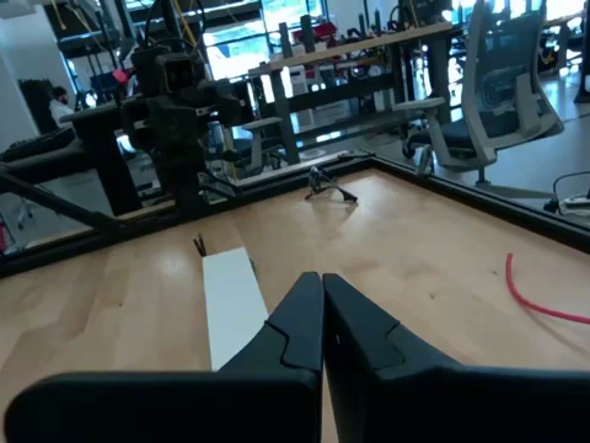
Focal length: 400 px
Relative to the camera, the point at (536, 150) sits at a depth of 8.7 ft.
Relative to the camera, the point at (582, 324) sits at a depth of 0.9 ft.
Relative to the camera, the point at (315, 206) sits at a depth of 2.3 ft.
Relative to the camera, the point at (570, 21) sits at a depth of 11.8 ft.
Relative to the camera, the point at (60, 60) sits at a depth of 11.4 ft.
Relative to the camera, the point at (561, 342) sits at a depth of 0.9 ft.
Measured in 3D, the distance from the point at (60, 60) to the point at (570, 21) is 15.0 ft.
